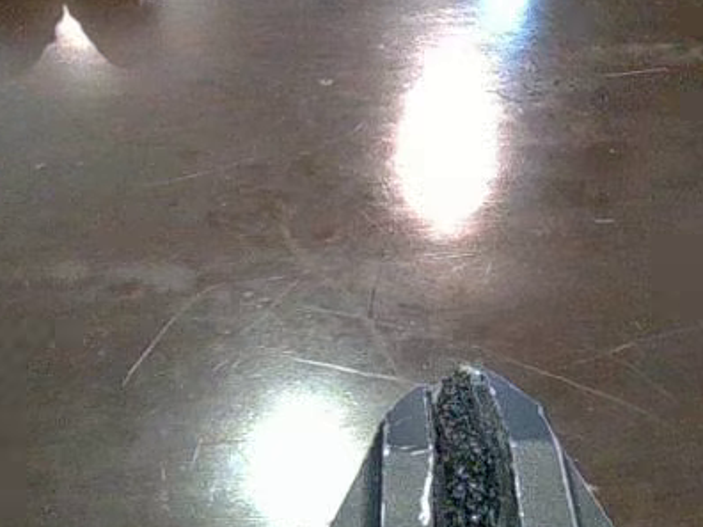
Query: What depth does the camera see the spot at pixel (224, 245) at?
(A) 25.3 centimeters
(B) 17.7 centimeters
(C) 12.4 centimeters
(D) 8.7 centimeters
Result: A
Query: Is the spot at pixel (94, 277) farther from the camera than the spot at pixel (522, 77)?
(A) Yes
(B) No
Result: B
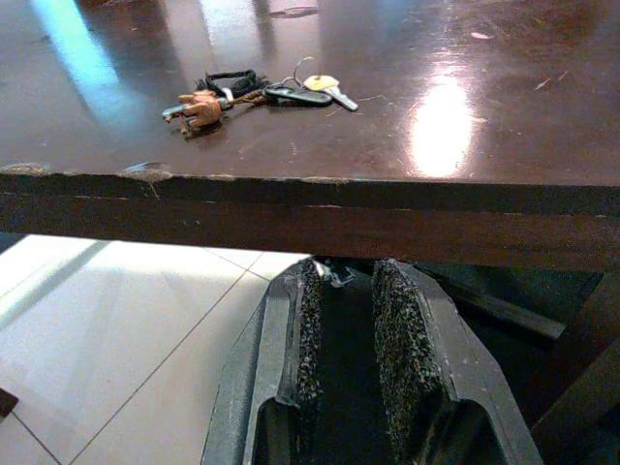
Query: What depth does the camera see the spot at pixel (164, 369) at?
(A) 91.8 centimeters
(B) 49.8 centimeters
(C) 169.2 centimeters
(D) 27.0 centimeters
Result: A
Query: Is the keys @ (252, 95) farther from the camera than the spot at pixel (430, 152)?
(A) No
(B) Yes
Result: B
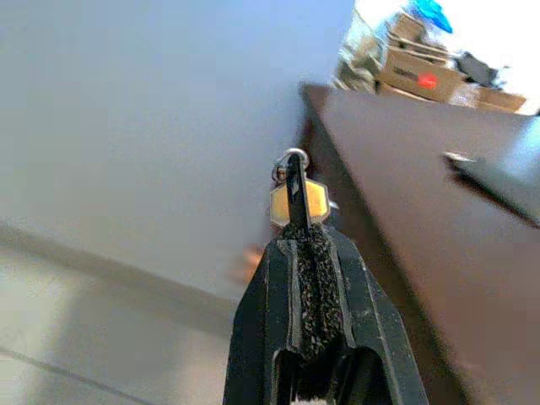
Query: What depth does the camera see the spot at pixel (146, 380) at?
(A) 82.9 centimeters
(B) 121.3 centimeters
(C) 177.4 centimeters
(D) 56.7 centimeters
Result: A
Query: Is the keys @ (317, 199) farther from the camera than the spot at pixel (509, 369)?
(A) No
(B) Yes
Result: A
